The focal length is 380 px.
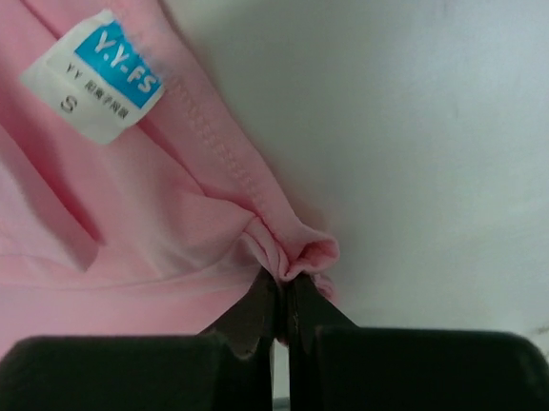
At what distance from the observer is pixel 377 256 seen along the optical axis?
0.13 metres

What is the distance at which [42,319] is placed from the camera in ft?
0.61

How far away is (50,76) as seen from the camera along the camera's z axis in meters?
0.10

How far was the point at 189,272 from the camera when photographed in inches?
5.52

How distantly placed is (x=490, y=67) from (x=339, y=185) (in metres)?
0.05

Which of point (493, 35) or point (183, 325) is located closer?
point (493, 35)

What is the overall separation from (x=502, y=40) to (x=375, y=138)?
0.04m

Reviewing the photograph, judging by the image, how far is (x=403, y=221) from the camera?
119 mm

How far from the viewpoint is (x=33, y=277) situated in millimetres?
156

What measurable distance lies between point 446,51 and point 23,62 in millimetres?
109

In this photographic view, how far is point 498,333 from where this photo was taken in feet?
0.11

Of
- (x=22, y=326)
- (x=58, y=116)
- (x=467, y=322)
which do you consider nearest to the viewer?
(x=58, y=116)

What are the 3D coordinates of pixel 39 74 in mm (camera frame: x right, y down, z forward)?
(-59, -33, 95)

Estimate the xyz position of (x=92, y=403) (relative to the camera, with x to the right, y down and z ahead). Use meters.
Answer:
(-0.015, 0.016, 0.031)

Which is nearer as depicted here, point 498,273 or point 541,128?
point 541,128

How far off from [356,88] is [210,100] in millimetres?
39

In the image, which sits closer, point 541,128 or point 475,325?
point 541,128

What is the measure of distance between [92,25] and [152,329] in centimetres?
13.2

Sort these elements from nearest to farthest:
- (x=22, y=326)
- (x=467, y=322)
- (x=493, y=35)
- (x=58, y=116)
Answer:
(x=493, y=35) < (x=58, y=116) < (x=467, y=322) < (x=22, y=326)

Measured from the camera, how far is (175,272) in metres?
0.14

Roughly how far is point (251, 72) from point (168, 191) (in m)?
0.05

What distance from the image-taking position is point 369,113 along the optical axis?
98 mm

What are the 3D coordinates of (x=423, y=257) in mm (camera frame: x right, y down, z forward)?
(52, 18, 128)
